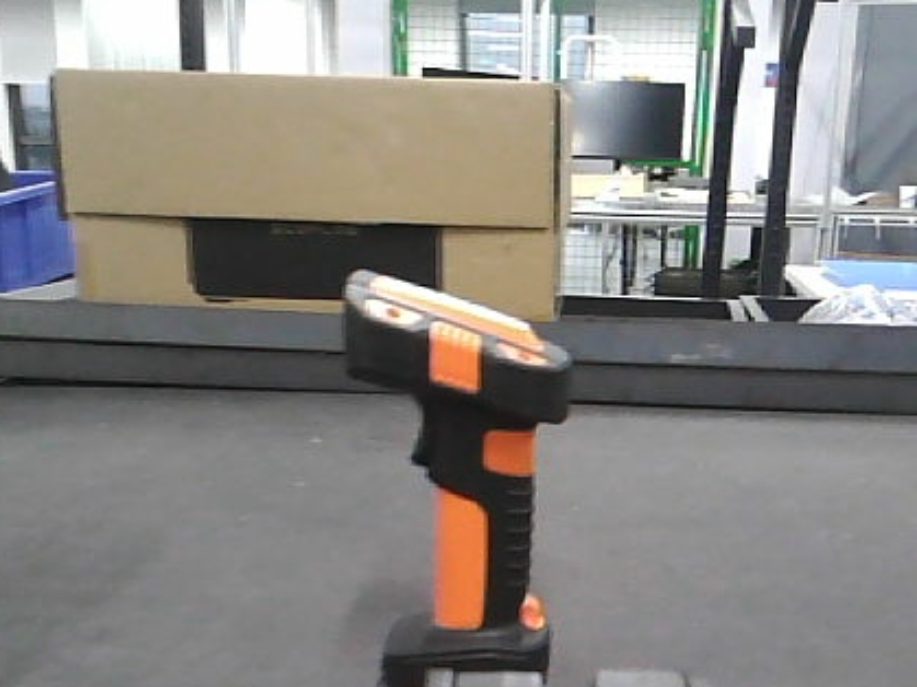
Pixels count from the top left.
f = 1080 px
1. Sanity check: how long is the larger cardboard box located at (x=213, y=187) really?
48 centimeters
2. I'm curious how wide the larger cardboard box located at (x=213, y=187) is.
21 centimeters
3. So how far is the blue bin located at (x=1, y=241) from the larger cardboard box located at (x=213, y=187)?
92 centimeters
